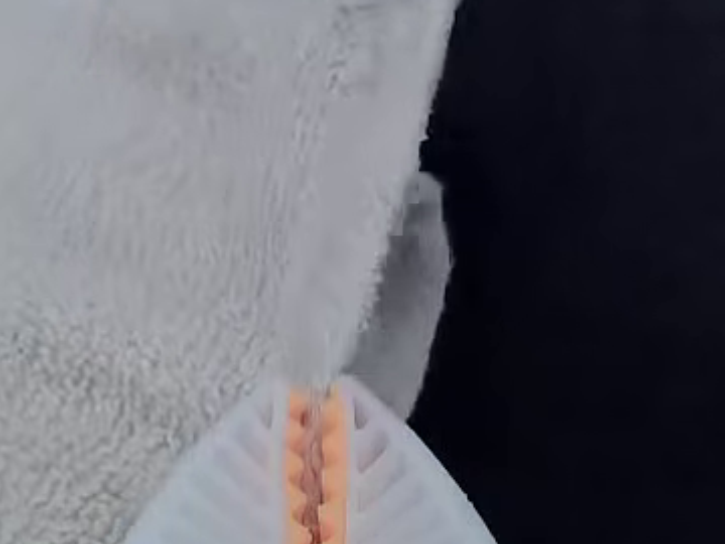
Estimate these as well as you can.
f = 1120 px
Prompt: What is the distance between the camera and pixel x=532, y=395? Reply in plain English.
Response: Pixel x=532, y=395 lies at roughly 15.4 cm from the camera.

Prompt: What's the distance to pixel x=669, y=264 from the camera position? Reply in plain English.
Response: The camera is separated from pixel x=669, y=264 by 15.5 cm.

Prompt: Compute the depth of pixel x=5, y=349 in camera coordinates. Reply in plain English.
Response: Pixel x=5, y=349 sits 16.4 cm from the camera.

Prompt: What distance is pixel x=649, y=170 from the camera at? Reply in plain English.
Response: Seen from the camera, pixel x=649, y=170 lies at a depth of 16.0 cm.

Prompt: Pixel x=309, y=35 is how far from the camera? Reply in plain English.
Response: Seen from the camera, pixel x=309, y=35 lies at a depth of 16.7 cm.

